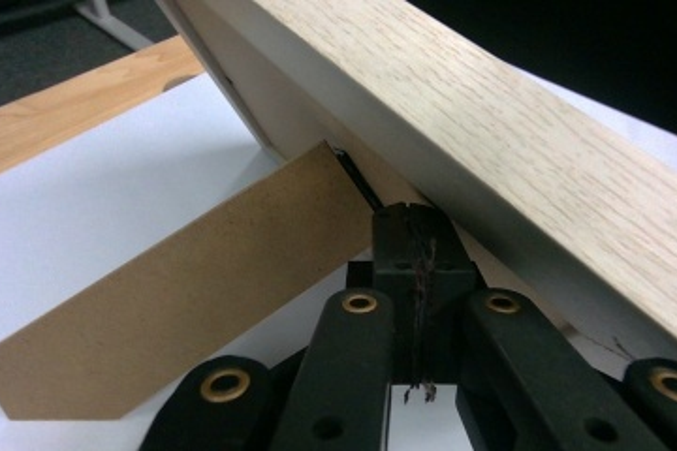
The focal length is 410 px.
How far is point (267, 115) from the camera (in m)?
0.241
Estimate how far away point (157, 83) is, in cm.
38.4
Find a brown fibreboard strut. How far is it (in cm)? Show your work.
Pixel: (175, 301)
Endpoints: (6, 413), (357, 193)
Span in pixels = √((357 - 6)² + (413 - 193)²) = 414 px
Real span ≈ 17.9 cm
Distance = focal length · real span / span in pixels = 410 · 17.9 / 414 = 17.7 cm
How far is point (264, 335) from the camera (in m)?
0.227
